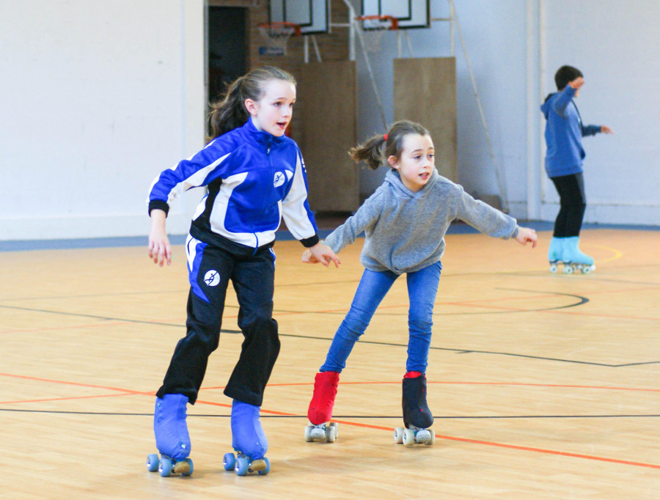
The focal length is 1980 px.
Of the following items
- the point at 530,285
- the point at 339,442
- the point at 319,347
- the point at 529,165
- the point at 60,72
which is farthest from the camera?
the point at 529,165

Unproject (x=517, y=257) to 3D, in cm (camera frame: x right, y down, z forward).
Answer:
(169, 7, 1784)

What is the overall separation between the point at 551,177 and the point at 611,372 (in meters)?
7.01

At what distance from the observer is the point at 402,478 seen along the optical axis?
504 cm

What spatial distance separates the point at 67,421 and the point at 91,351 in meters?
2.69

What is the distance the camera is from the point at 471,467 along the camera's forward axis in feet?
17.1

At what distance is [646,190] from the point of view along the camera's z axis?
79.6ft

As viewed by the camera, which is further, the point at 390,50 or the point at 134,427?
the point at 390,50

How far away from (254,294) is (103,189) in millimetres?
17627

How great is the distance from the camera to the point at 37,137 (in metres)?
22.0

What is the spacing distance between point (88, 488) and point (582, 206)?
407 inches

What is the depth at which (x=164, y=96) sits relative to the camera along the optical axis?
915 inches

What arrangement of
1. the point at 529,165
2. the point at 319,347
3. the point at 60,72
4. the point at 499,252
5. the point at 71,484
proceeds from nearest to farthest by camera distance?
the point at 71,484 < the point at 319,347 < the point at 499,252 < the point at 60,72 < the point at 529,165

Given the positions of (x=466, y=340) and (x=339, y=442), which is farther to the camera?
(x=466, y=340)

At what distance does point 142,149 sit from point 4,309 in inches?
447

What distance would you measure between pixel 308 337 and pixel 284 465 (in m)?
4.38

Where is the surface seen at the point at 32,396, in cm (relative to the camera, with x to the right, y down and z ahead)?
(-106, 52, 703)

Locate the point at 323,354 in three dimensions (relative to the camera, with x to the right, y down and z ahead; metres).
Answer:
(-0.03, 0.47, 8.79)

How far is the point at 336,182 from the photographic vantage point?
92.4 feet

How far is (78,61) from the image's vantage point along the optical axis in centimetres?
2230

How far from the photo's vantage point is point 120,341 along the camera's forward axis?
31.3 ft

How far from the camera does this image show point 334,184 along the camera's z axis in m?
28.2

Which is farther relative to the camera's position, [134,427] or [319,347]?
[319,347]
